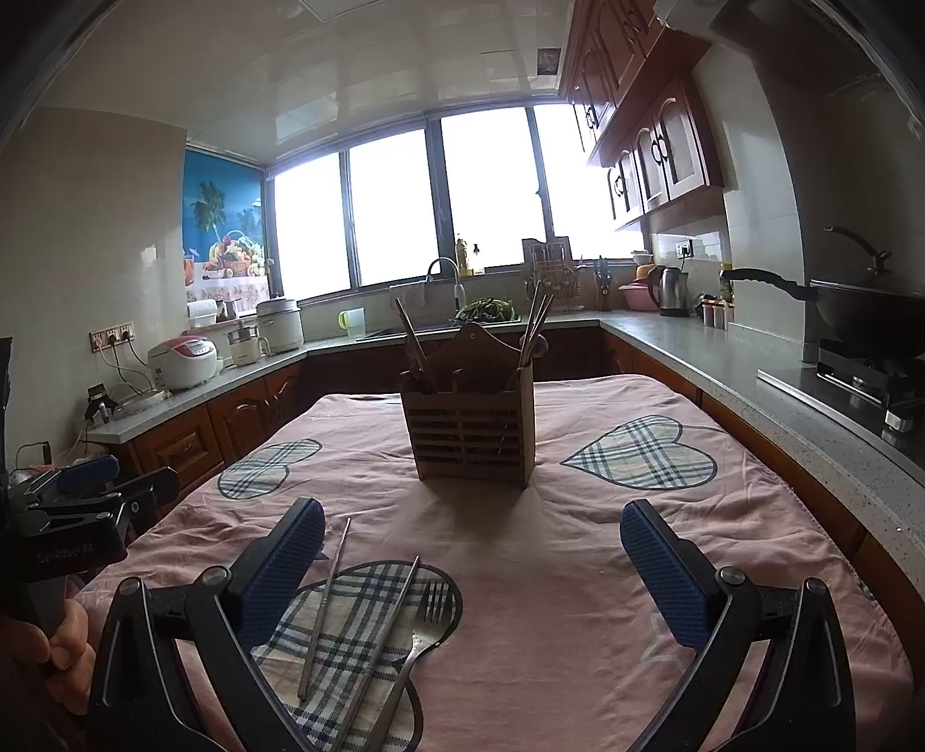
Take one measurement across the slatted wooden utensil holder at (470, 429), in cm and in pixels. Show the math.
Physical span ≈ 18.9 cm
Edges: (467, 324), (467, 477)
Span in pixels = 477 - 324 = 153 px
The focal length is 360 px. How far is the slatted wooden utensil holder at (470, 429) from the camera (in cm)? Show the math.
Distance from the camera = focal length * physical span / span in pixels = 360 * 18.9 / 153 = 44.5 cm
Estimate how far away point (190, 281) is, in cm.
151.5
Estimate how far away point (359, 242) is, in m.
2.249
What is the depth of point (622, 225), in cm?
164.1
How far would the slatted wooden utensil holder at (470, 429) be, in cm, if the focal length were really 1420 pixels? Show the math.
Distance from the camera = focal length * physical span / span in pixels = 1420 * 18.9 / 153 = 175.4 cm
